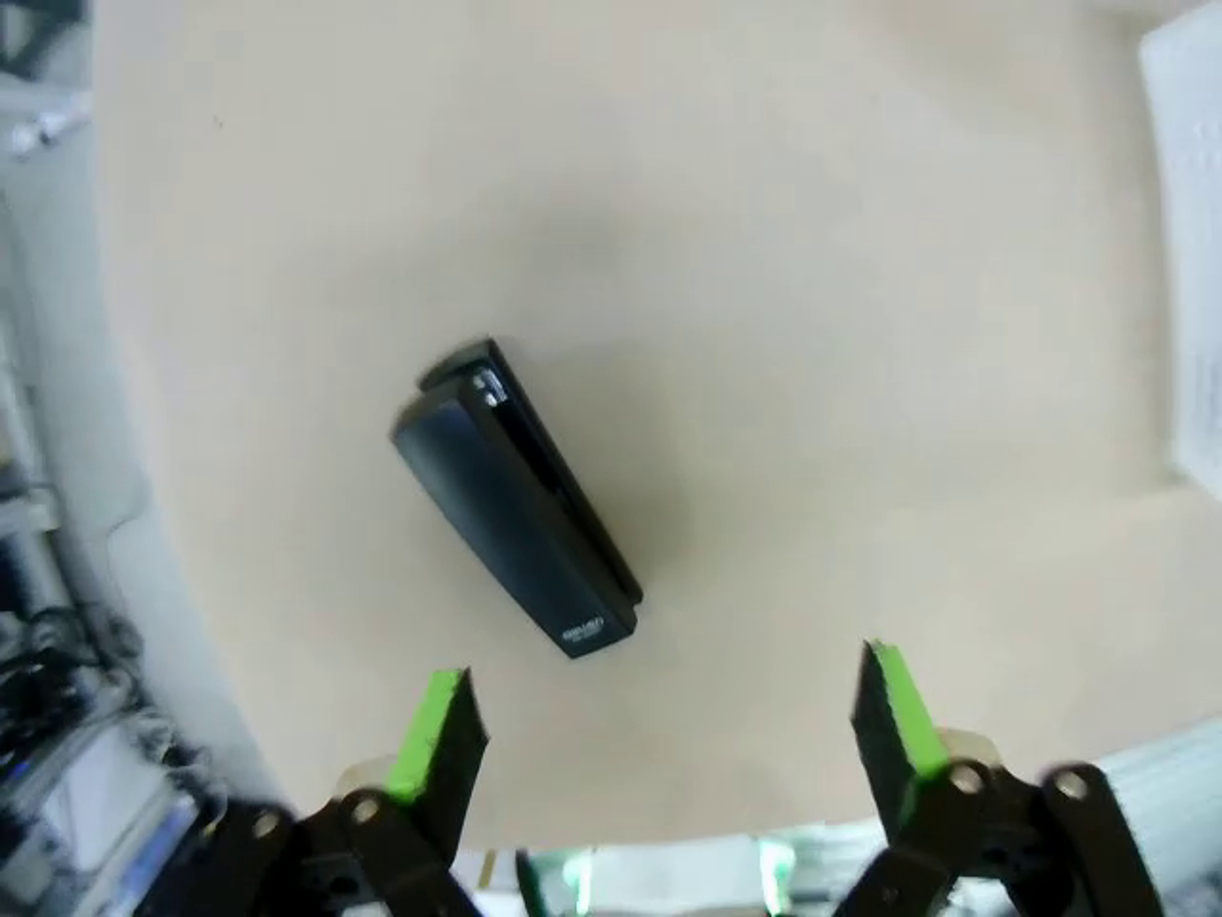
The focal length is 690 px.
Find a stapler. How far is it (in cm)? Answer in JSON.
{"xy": [518, 501], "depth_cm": 21.7}
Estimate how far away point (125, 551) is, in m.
1.318
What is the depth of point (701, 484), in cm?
26.4
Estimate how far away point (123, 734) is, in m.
1.406
